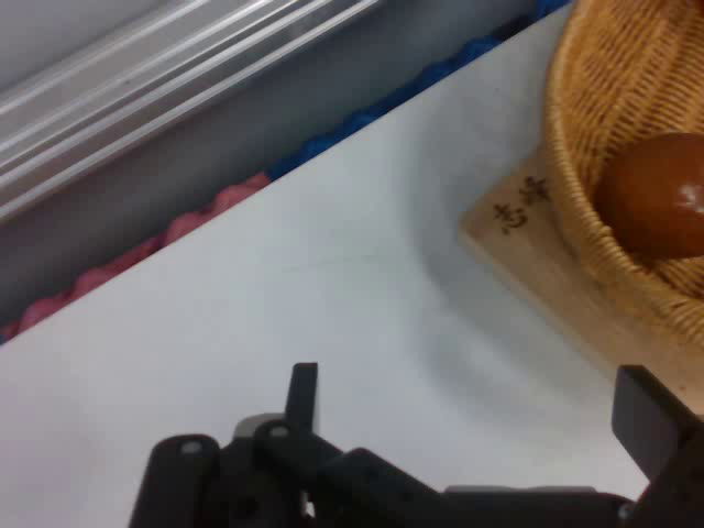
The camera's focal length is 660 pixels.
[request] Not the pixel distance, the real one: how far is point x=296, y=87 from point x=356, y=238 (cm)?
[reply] That's roughly 31.6 centimetres.
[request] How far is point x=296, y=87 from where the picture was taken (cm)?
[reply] About 66.2 centimetres.
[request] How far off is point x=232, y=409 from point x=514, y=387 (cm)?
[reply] About 15.3 centimetres.
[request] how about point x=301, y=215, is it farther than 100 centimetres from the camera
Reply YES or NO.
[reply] NO
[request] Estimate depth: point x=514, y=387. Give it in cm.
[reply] Close to 36.2 centimetres.
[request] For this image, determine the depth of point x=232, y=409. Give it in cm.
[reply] I'd estimate 36.1 centimetres.
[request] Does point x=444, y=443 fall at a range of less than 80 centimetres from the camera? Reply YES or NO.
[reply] YES
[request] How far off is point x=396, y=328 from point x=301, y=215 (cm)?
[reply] ~9.0 centimetres
